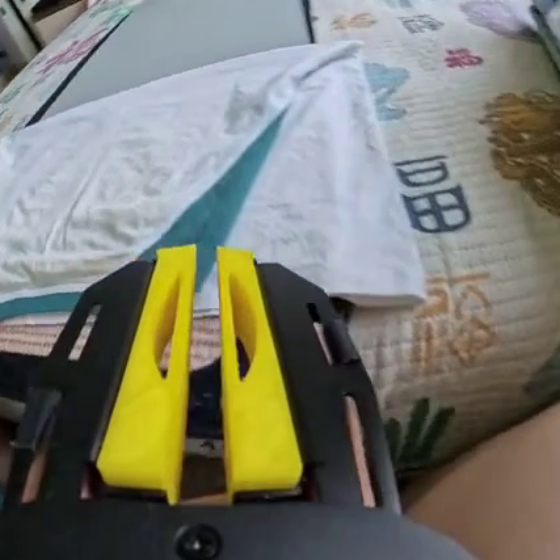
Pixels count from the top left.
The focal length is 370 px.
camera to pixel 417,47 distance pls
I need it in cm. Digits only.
72.0
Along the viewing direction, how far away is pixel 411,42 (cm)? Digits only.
73.3
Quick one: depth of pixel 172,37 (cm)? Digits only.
96.1
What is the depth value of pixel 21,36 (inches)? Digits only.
109.3
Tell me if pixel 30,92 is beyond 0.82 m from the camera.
Yes.
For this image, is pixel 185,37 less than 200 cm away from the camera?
Yes.
